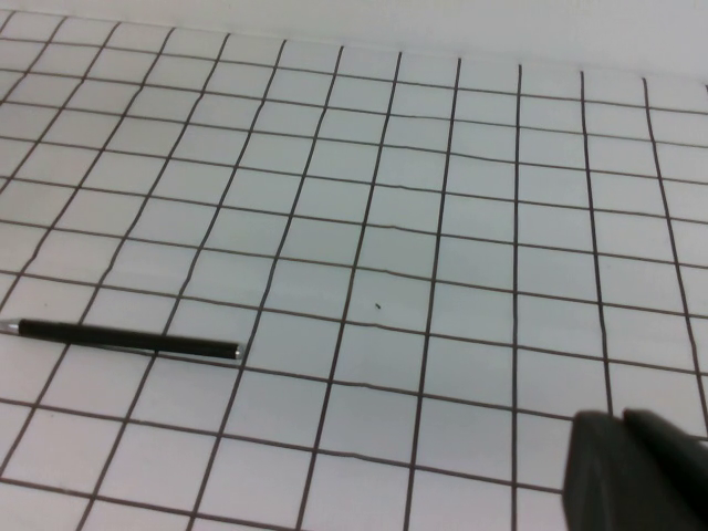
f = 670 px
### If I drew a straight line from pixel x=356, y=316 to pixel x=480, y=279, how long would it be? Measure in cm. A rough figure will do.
9

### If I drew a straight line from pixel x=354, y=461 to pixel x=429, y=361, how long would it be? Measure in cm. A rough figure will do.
8

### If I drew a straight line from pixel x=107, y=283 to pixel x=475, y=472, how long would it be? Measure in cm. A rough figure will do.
26

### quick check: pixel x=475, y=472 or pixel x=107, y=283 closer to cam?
pixel x=475, y=472

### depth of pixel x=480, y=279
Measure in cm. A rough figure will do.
46

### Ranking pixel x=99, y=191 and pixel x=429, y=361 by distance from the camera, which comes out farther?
pixel x=99, y=191

